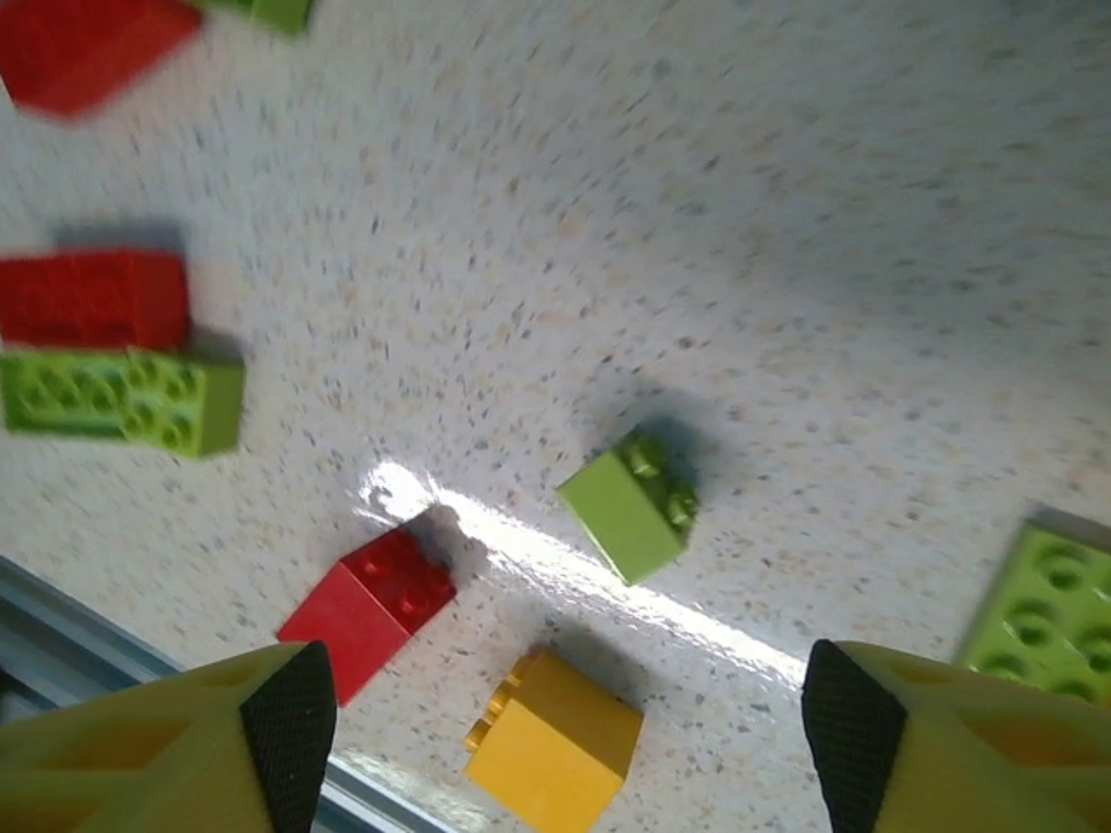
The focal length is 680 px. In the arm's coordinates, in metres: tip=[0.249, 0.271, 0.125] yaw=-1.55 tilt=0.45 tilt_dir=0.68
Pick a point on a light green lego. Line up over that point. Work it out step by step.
Light green lego: at (637, 512)
Going straight down, the gripper lands at: (657, 527)
Gap right in the picture ≈ -0.005 m
Gap up in the picture ≈ 0.004 m
Picture right, in the arm's axes = (cos(yaw), sin(yaw)) = (cos(-1.55), sin(-1.55)) = (0.021, -1.000)
Picture up, in the arm's axes = (-sin(yaw), cos(yaw)) = (1.000, 0.021)
Move = gap right · picture right + gap up · picture up = -0.005 · (0.021, -1.000) + 0.004 · (1.000, 0.021) = (0.004, 0.005) m
Target = tip + move = (0.249, 0.271) + (0.004, 0.005) = (0.253, 0.276) m
Length of the move = √(0.004² + 0.005²) = 0.006 m
Lined up before moving (within 0.02 m)? 0.006 < 0.02, so yes
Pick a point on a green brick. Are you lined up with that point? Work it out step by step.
Green brick: at (183, 400)
Going straight down, the gripper lands at: (657, 527)
Gap right in the picture ≈ -0.153 m
Gap up in the picture ≈ 0.030 m
Picture right, in the arm's axes = (cos(yaw), sin(yaw)) = (cos(-1.55), sin(-1.55)) = (0.021, -1.000)
Picture up, in the arm's axes = (-sin(yaw), cos(yaw)) = (1.000, 0.021)
Move = gap right · picture right + gap up · picture up = -0.153 · (0.021, -1.000) + 0.030 · (1.000, 0.021) = (0.027, 0.154) m
Target = tip + move = (0.249, 0.271) + (0.027, 0.154) = (0.276, 0.425) m
Length of the move = √(0.027² + 0.154²) = 0.156 m
Lined up (within 0.02 m)? 0.156 ≥ 0.02, so no
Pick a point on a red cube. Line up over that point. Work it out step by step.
Red cube: at (384, 590)
Going straight down, the gripper lands at: (657, 527)
Gap right in the picture ≈ -0.081 m
Gap up in the picture ≈ -0.025 m
Picture right, in the arm's axes = (cos(yaw), sin(yaw)) = (cos(-1.55), sin(-1.55)) = (0.021, -1.000)
Picture up, in the arm's axes = (-sin(yaw), cos(yaw)) = (1.000, 0.021)
Move = gap right · picture right + gap up · picture up = -0.081 · (0.021, -1.000) + (-0.025) · (1.000, 0.021) = (-0.027, 0.080) m
Target = tip + move = (0.249, 0.271) + (-0.027, 0.080) = (0.222, 0.351) m
Length of the move = √((-0.027)² + 0.080²) = 0.084 m
Lined up before moving (within 0.02 m)? 0.084 ≥ 0.02, so no
